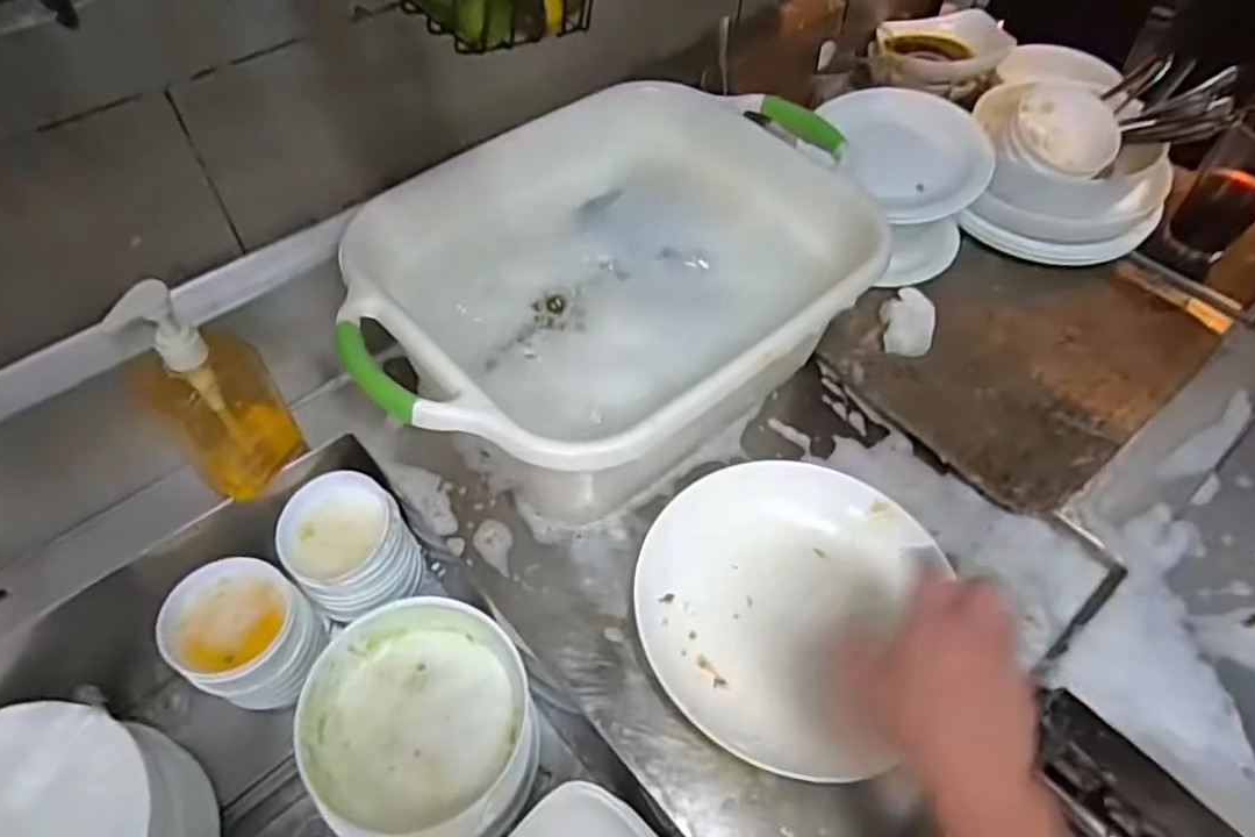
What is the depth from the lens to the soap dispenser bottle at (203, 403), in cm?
61.0
